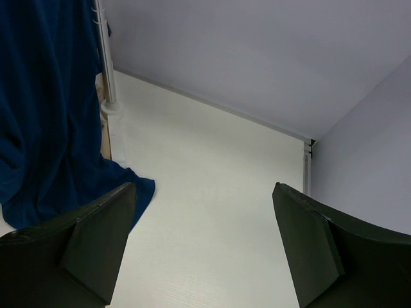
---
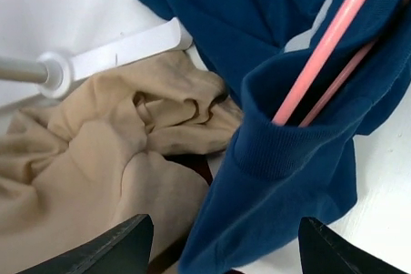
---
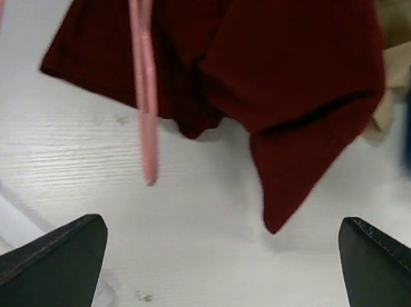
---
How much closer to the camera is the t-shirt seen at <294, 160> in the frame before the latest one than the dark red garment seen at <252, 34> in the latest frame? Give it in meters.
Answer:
0.175 m.
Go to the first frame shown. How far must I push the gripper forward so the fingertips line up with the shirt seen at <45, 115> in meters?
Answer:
About 0.222 m.
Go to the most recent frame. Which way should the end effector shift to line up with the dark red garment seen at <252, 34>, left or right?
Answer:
Right.
